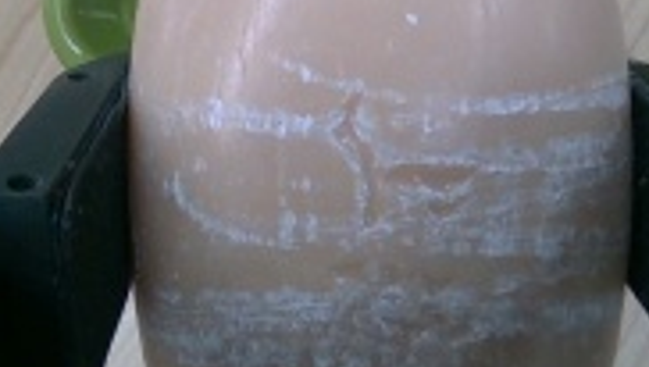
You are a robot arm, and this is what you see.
Distance of the point at <290, 80> from camera < 12 cm?
Yep
Tell me the distance between the camera and the peach-coloured oval soap bar at <376, 154>. Answer in centimetres.
6.8 cm
Does the point at <554, 51> lie beyond 10 cm of the camera?
Nope
What's the distance to the point at <16, 236> from the camera position, in centimetres?
6.5 cm
5 cm: is the point at <476, 254> farther than that from the camera?
Yep
Estimate, in the real 3D scene, the distance from the peach-coloured oval soap bar at <376, 154> to the point at <283, 48>. Answer in centimetres.
1.2 cm
How far is the point at <468, 51> from where the picture was taken, in centimetres?
6.8 cm
How far from the camera would you say the point at <283, 48> is, in centimetres?
6.7 cm
